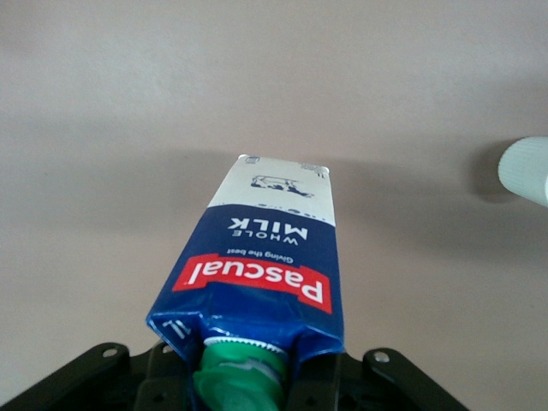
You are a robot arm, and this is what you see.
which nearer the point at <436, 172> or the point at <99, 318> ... The point at <436, 172>
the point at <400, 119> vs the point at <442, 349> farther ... The point at <442, 349>
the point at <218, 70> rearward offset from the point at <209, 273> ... 31 centimetres
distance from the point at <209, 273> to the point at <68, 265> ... 51 centimetres
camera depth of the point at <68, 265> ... 52 centimetres
